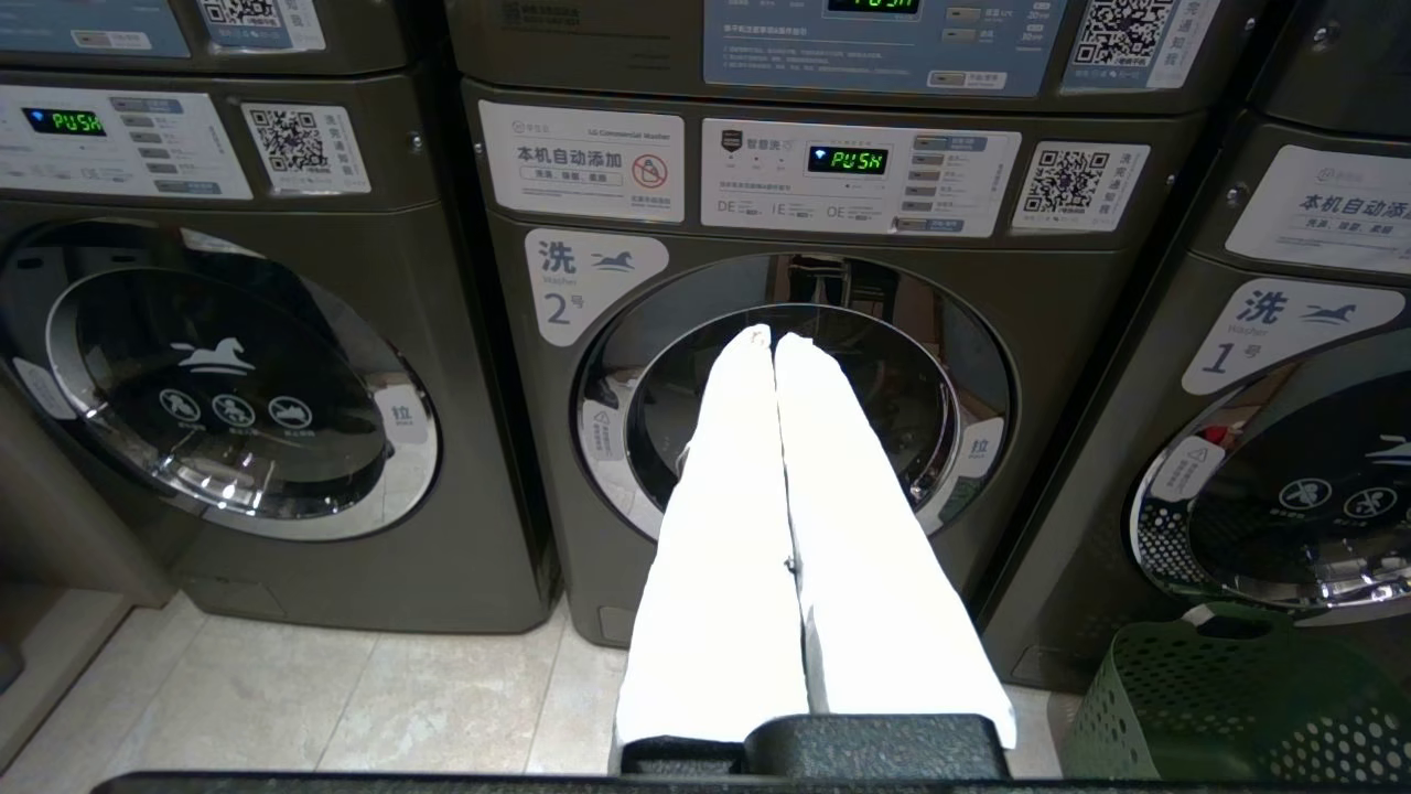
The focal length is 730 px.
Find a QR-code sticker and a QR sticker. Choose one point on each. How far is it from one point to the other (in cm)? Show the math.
QR-code sticker: pixel (1080, 183), depth ≈ 66.3 cm
QR sticker: pixel (1105, 42), depth ≈ 57.7 cm
Offset across the image ≈ 9.1 cm
Depth offset = 66.3 − 57.7 = 8.6 cm
Total distance = √(offset across the image² + depth offset²) = √(9.1² + 8.6²) = 12.5 cm
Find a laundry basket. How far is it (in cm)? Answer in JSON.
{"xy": [1231, 698], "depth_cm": 112.6}
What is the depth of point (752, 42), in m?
0.586
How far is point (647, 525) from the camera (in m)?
1.025
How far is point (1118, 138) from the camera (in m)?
0.632
